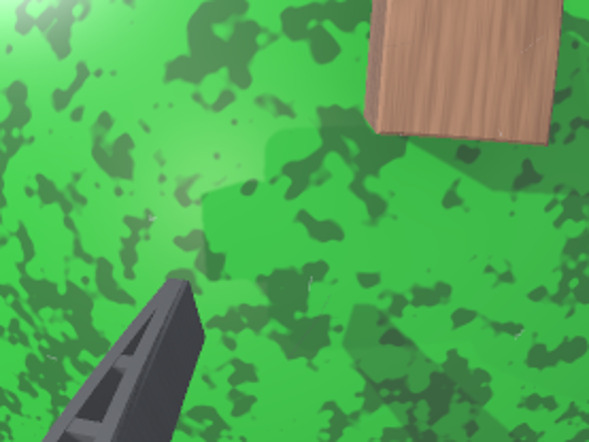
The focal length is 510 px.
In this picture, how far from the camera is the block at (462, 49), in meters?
0.085 meters

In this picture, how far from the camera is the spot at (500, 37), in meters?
0.083 meters

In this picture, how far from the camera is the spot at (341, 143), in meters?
0.125 meters

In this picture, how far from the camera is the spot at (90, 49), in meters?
0.121 meters

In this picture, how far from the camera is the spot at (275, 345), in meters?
0.143 meters

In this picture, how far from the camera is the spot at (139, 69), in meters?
0.122 meters

